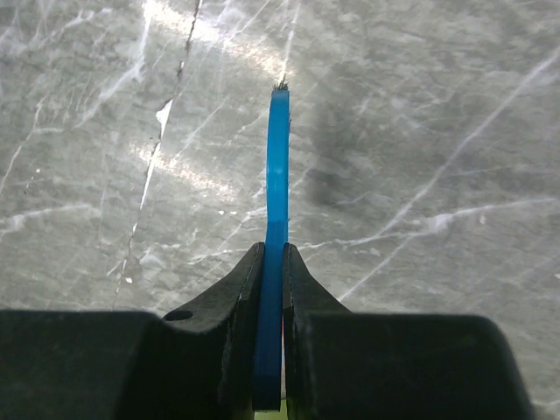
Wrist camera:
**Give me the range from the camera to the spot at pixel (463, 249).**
271 millimeters.

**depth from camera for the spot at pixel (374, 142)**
256 millimeters.

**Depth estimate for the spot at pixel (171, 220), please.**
302 millimeters.

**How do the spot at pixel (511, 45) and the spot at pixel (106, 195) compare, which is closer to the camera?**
The spot at pixel (511, 45).

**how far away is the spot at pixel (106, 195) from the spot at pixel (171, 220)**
63 millimeters.

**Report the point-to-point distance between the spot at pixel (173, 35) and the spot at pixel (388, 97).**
165 millimeters.

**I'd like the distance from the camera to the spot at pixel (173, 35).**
255 millimeters.

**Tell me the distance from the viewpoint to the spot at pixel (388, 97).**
246 millimeters.

